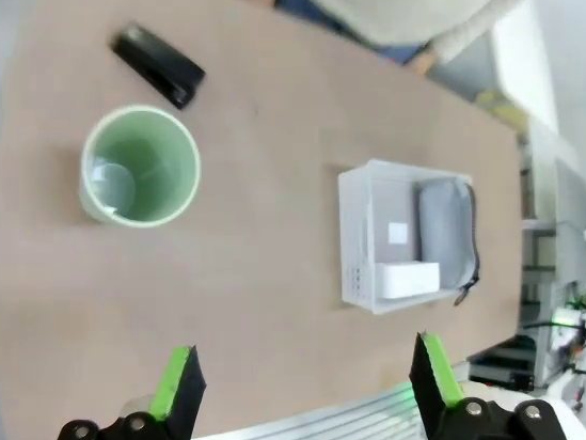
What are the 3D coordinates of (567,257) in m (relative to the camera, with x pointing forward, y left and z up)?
(1.643, -1.422, -0.169)

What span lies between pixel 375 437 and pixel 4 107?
963mm

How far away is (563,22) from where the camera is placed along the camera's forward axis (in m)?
2.164

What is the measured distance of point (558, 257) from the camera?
5.196 ft

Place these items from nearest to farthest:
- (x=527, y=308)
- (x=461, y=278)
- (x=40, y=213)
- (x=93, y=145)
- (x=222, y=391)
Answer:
(x=93, y=145) < (x=40, y=213) < (x=222, y=391) < (x=461, y=278) < (x=527, y=308)

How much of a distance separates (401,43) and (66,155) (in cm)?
63.6

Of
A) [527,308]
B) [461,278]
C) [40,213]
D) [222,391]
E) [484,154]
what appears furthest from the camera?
[527,308]

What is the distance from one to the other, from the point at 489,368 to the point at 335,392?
1.779 m

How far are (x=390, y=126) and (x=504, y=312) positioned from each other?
24.96 inches

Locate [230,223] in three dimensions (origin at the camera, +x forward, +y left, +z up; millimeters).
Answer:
(475, 78, -4)

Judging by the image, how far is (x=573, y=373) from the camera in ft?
6.112

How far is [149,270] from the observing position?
1.354 feet

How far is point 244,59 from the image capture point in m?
0.498

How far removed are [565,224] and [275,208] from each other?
1.795m

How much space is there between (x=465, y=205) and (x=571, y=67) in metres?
3.260

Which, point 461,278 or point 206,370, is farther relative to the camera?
point 461,278

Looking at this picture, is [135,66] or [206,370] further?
[206,370]

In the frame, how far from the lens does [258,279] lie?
1.625 ft

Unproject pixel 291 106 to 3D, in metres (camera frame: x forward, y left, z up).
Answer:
(0.539, 0.001, 0.164)

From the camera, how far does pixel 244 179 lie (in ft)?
1.608

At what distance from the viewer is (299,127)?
1.789 feet

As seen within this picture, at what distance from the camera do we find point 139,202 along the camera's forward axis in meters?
0.395
